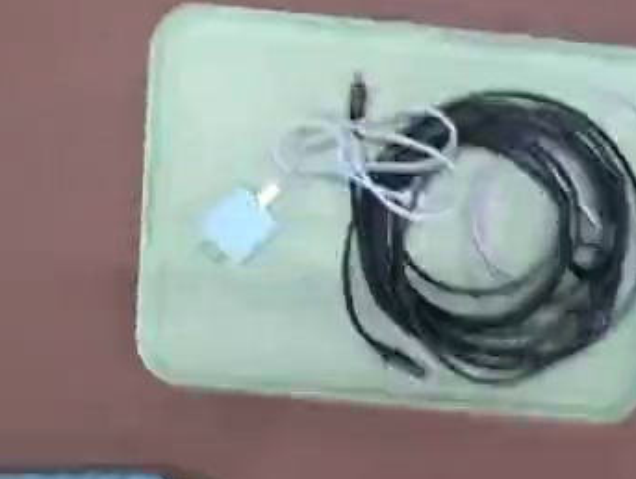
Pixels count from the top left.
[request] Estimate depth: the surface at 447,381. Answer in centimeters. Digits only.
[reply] 52.6
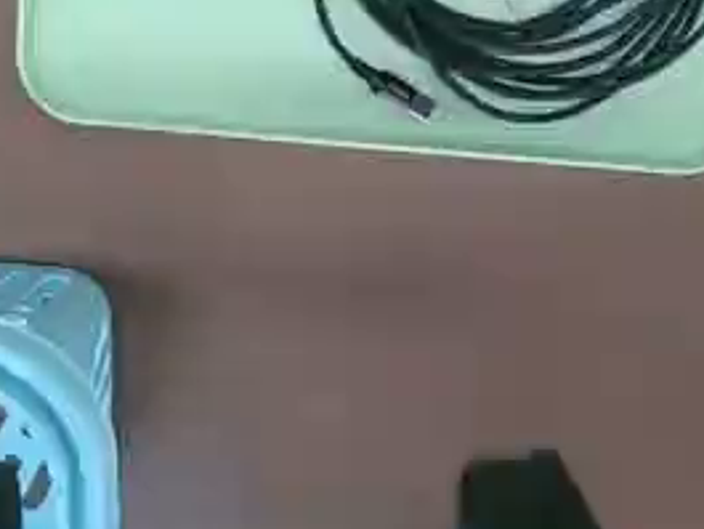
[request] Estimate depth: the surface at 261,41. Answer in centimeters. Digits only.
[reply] 52.1
